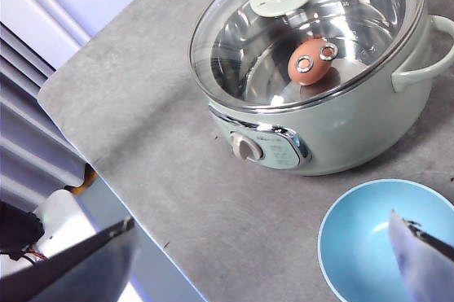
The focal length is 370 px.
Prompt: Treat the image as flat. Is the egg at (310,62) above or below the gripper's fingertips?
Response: above

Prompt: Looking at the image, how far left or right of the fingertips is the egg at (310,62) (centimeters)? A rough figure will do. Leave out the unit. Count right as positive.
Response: 4

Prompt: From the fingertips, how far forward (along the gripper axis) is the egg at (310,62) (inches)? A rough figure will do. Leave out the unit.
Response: 9

